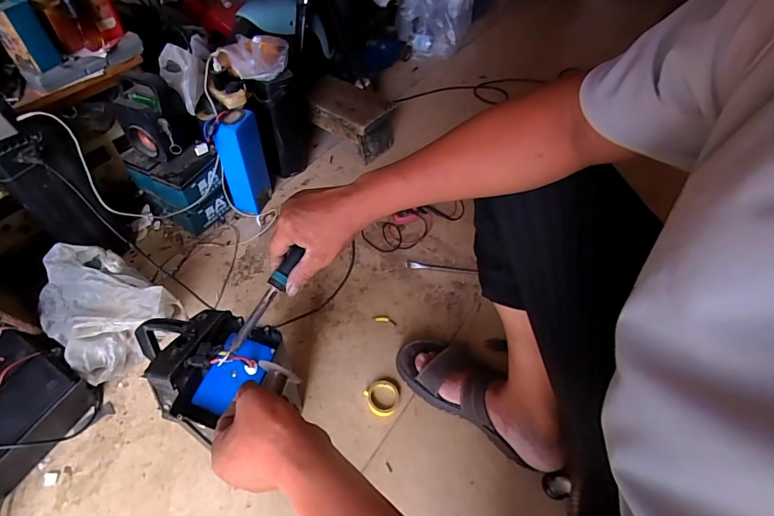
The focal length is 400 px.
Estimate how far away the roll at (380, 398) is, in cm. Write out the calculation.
Edge pixels: (382, 378), (382, 417)
Real size ≈ 7.0 cm
Size in the image = 417 - 378 = 39 px
Distance = focal length × real size / size in the image = 400 × 7.0 / 39 = 71.8 cm
